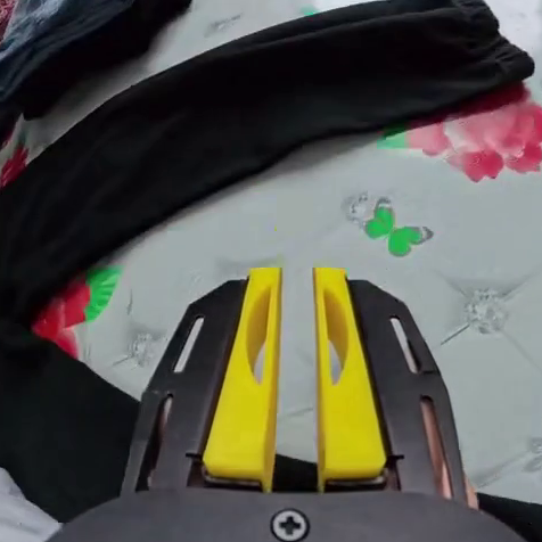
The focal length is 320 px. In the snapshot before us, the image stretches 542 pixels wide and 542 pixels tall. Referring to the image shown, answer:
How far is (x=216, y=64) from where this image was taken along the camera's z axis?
0.303 m

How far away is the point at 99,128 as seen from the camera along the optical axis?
38.8cm

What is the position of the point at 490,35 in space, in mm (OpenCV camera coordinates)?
(217, -236, 222)

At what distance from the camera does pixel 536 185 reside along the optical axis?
0.206 m

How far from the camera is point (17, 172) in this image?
0.518 metres

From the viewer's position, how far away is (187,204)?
1.040 ft

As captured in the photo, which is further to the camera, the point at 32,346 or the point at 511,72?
the point at 32,346

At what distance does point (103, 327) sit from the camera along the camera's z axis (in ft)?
1.071

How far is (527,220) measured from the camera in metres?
0.205

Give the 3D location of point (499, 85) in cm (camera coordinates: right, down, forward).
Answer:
(20.7, -17.1, 21.9)

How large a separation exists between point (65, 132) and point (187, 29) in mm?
254

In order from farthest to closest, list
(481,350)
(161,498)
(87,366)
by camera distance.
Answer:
1. (87,366)
2. (481,350)
3. (161,498)

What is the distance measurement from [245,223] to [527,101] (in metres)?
0.299

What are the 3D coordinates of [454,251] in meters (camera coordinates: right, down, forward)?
(0.142, -0.016, 0.223)

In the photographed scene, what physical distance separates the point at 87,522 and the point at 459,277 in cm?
25.3

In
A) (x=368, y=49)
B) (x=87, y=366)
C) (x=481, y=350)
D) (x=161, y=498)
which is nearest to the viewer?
(x=161, y=498)

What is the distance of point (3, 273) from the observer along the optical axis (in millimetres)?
381

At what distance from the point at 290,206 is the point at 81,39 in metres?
0.452

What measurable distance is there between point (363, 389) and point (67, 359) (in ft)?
1.225

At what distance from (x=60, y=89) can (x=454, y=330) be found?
2.324 ft

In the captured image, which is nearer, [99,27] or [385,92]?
[385,92]

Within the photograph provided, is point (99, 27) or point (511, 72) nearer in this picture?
point (511, 72)

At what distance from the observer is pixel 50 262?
0.357m
